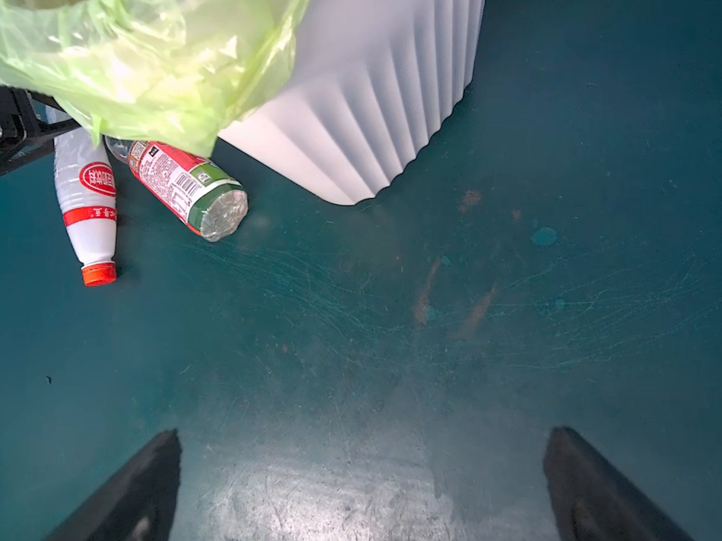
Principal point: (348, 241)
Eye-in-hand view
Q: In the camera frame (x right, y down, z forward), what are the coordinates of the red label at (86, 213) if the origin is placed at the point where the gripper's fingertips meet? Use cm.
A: (-28.6, -5.6, 33.4)
